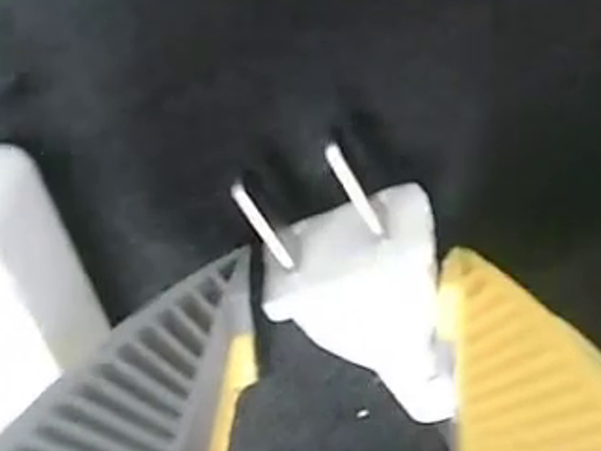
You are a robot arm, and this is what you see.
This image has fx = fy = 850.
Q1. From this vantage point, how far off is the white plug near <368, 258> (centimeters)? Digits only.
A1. 10.8

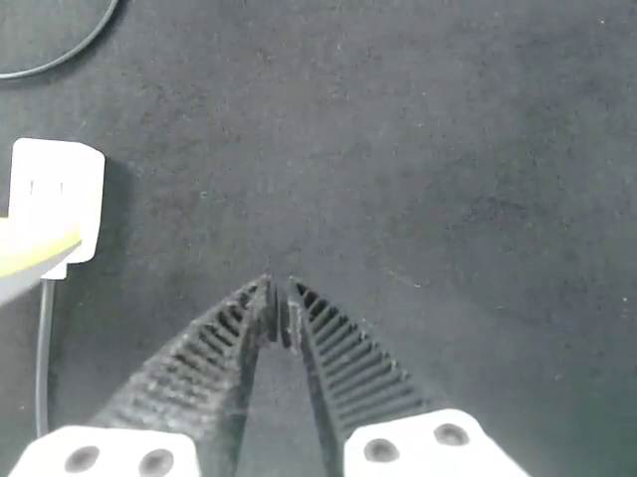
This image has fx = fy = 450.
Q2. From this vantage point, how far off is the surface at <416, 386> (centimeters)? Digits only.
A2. 8.8

